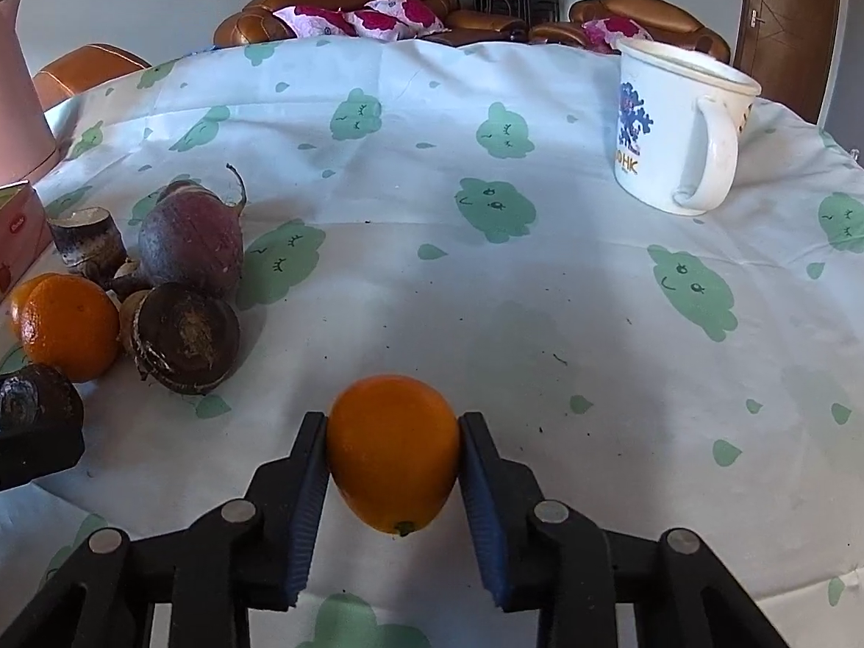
1. Which would turn out longer in real life, the white mug or the orange at pixel (390, 427)?
white mug
2. If you use the white mug as a reference, is the orange at pixel (390, 427) on the left or the right in the photo?
left
3. Along the camera's depth axis, is the orange at pixel (390, 427) closer or farther than the white mug?
closer
4. Taking the white mug as the starting point, is the orange at pixel (390, 427) up or down in the frame?
down
